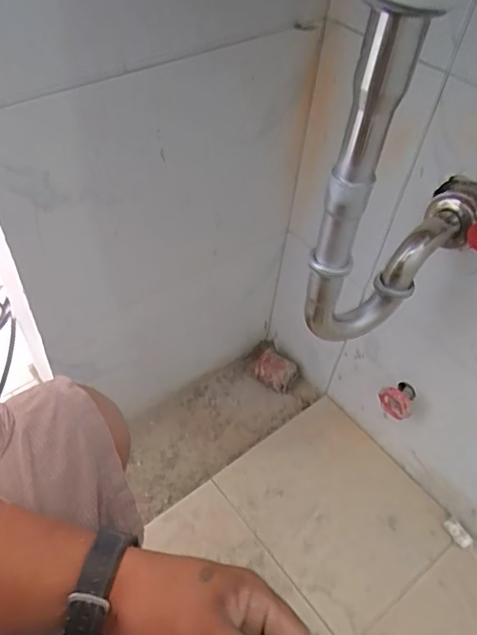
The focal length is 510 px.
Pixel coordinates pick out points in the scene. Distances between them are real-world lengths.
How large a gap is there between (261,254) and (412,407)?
32.7cm

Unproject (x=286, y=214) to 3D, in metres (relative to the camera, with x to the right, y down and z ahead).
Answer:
(0.072, -0.157, 0.797)

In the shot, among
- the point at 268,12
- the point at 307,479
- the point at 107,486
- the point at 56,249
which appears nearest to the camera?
the point at 107,486

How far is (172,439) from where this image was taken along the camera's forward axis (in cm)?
89.3

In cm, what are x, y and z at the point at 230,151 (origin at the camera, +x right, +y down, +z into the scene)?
(-1.1, -20.3, 63.4)

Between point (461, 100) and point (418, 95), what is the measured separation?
42mm

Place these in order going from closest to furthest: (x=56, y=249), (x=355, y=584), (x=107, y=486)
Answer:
(x=107, y=486) → (x=56, y=249) → (x=355, y=584)

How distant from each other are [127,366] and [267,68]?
0.464 metres

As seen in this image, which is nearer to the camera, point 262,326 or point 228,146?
point 228,146

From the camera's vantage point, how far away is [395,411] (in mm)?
765

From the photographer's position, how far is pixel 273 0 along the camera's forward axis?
1.612 ft

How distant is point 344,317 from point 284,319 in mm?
394

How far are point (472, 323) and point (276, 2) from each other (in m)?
0.405

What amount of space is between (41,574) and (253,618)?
0.430ft

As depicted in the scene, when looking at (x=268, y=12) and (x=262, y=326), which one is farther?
(x=262, y=326)

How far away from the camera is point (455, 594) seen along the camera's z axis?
74.5 centimetres

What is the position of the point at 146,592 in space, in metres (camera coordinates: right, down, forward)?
(-0.055, 0.164, 0.300)

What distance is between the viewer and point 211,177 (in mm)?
653

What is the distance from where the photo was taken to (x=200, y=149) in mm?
601

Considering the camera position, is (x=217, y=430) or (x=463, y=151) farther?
(x=217, y=430)

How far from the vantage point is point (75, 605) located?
0.298 meters

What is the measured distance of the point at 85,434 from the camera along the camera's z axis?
0.394 meters

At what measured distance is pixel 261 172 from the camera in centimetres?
69.4
